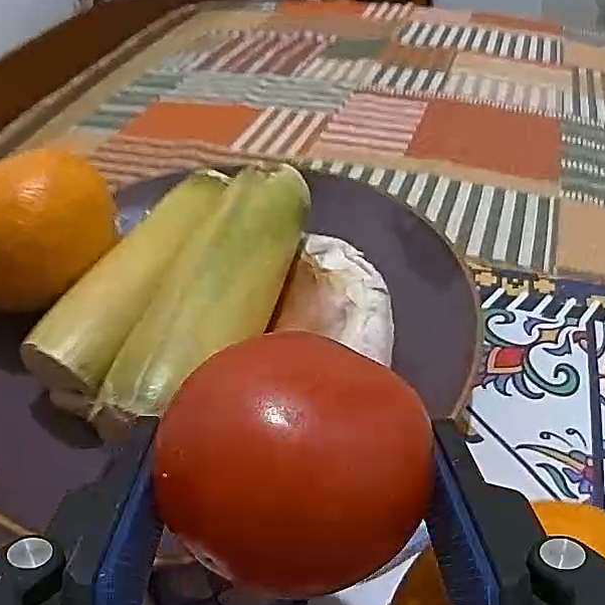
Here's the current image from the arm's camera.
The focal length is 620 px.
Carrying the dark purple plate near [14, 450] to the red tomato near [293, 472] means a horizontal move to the right in the frame.
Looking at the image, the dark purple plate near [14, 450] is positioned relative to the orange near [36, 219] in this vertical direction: down.
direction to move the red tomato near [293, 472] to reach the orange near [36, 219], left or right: left
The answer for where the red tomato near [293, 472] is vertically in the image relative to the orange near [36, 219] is down.
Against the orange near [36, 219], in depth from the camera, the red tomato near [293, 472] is closer.
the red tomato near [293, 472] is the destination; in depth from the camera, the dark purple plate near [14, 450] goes closer
